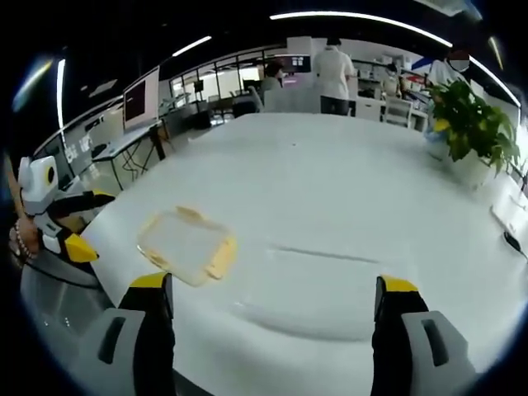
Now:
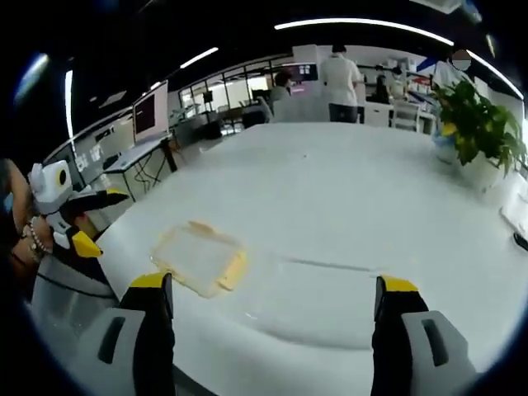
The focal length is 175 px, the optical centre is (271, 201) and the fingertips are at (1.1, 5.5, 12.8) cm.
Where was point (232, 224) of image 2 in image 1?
[220, 210]
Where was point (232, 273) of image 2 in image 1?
[220, 261]
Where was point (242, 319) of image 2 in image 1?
[232, 309]
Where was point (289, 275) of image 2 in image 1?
[279, 264]
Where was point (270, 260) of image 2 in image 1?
[260, 248]
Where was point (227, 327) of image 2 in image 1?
[216, 317]
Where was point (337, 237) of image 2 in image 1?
[328, 225]
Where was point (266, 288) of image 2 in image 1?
[256, 276]
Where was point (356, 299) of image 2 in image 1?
[350, 289]
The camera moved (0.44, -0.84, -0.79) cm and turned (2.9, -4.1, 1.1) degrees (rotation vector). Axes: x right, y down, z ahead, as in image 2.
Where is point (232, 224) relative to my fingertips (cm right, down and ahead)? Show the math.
Match in image 1: (220, 210)
Lens distortion: small
Corrected for the turn = (220, 210) rotated by (-2.9, 4.1, -1.1) degrees = (233, 220)
Parallax in y = 220 - 224 = -4 px, too small to triangulate
Depth by eye ≈ 31.6 cm
Right of the camera ≈ -7.2 cm
Down from the camera ≈ 4.3 cm
Offset = (right, down, depth) - fingertips = (-7.2, 4.3, 31.6) - (1.1, 5.5, 12.8) = (-8.3, -1.2, 18.8) cm
Between the fingers? no
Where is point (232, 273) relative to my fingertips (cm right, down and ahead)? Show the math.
Match in image 1: (220, 261)
Lens distortion: small
Corrected for the turn = (220, 261) rotated by (-2.9, 4.1, -1.1) degrees = (234, 271)
Parallax in x = 234 - 232 = 2 px, too small to triangulate
Depth by eye ≈ 22.8 cm
Right of the camera ≈ -5.4 cm
Down from the camera ≈ 10.2 cm
Offset = (right, down, depth) - fingertips = (-5.4, 10.2, 22.8) - (1.1, 5.5, 12.8) = (-6.5, 4.7, 10.0) cm
Between the fingers? no
